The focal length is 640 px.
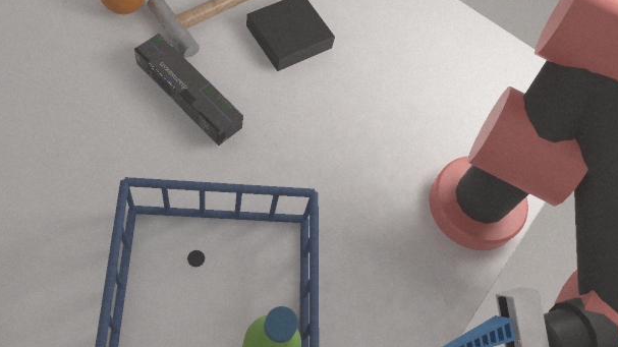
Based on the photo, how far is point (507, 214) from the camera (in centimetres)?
87.9

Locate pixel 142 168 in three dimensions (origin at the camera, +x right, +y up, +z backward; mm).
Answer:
(-231, 7, -876)

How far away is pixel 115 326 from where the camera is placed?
74.5 centimetres

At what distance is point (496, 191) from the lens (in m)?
0.80

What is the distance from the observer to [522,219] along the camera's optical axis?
0.89 metres

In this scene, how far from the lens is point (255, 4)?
1.03m

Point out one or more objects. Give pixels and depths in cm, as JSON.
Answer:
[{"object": "box", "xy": [188, 89], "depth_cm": 89.8}]

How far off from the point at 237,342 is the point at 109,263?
0.19 m

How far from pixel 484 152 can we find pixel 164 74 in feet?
1.50

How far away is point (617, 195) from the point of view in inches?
27.29

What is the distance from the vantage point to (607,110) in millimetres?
663

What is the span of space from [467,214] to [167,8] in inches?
21.34

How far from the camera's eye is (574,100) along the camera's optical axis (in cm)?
67.5

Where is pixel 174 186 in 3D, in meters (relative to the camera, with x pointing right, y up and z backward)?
(-0.162, -0.016, -0.766)
